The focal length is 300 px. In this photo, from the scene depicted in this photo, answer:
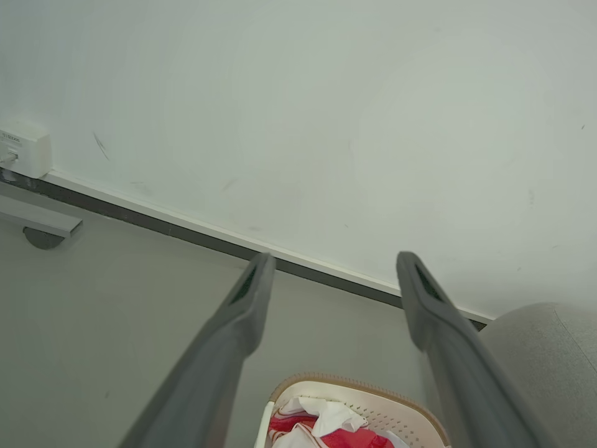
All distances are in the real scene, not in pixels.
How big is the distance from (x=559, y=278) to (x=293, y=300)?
29.38 inches

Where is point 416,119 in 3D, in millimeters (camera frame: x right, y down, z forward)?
(231, -206, 582)

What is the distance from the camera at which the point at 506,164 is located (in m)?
0.61

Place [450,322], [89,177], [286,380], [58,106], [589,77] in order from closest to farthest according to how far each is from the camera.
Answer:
[450,322] < [286,380] < [589,77] < [58,106] < [89,177]

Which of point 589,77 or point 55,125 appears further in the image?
point 55,125

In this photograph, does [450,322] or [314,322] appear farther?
[314,322]

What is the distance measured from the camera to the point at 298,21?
51.9cm

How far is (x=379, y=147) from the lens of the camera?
2.038 ft

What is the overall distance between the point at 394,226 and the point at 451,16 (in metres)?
0.42

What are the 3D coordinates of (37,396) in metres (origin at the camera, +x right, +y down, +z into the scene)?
(-0.381, 0.252, 0.449)

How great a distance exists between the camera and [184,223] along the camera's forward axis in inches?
29.72

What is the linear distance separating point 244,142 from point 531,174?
2.039 ft

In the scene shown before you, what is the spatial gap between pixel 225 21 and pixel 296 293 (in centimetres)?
59.2

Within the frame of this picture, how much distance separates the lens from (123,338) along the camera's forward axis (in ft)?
1.83

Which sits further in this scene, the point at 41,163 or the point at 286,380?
the point at 41,163

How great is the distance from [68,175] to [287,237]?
20.07 inches

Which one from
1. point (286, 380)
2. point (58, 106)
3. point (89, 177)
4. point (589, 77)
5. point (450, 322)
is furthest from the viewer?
point (89, 177)

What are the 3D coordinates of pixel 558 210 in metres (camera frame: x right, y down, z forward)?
(0.615, -0.033, 0.653)

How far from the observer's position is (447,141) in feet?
1.96

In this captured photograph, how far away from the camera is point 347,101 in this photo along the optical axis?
580 millimetres

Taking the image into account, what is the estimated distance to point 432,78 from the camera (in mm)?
540

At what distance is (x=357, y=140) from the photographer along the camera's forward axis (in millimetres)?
617

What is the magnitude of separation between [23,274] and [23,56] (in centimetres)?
40.3
